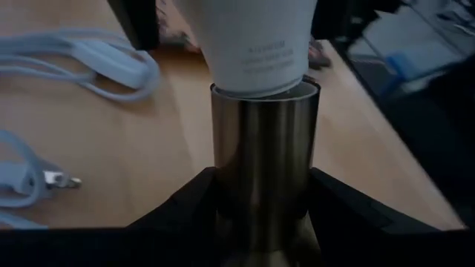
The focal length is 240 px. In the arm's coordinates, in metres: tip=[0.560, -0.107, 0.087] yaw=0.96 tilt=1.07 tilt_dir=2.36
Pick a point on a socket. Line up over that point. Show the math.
Socket: at (263, 156)
Where the gripper would land: (261, 177)
Offset right in the picture: about -0.011 m
Offset up in the picture: about -0.012 m, ignoring height (the point only appears above the landing spot because of the viewpoint)
Picture right, in the arm's axes = (cos(yaw), sin(yaw)) = (cos(0.96), sin(0.96)) = (0.574, 0.819)
Picture up, in the arm's axes = (-sin(yaw), cos(yaw)) = (-0.819, 0.574)
Move = offset right * picture right + offset up * picture up = -0.011 * (0.574, 0.819) + (-0.012) * (-0.819, 0.574) = (0.004, -0.016) m
New position = tip + move = (0.560, -0.107) + (0.004, -0.016) = (0.564, -0.123) m
Distance to move = sqrt(0.004^2 + (-0.016)^2) = 0.016 m
Lined up before the move (within 0.02 m)? 0.016 < 0.02, so yes
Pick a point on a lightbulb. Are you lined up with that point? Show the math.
Lightbulb: at (256, 44)
Where the gripper would land: (261, 177)
Offset right in the picture: about -0.024 m
Offset up in the picture: about 0.004 m
Picture right, in the arm's axes = (cos(yaw), sin(yaw)) = (cos(0.96), sin(0.96)) = (0.574, 0.819)
Picture up, in the arm's axes = (-sin(yaw), cos(yaw)) = (-0.819, 0.574)
Move = offset right * picture right + offset up * picture up = -0.024 * (0.574, 0.819) + 0.004 * (-0.819, 0.574) = (-0.017, -0.017) m
New position = tip + move = (0.560, -0.107) + (-0.017, -0.017) = (0.543, -0.124) m
Distance to move = sqrt((-0.017)^2 + (-0.017)^2) = 0.024 m
Lined up (within 0.02 m)? 0.024 >= 0.02, so no
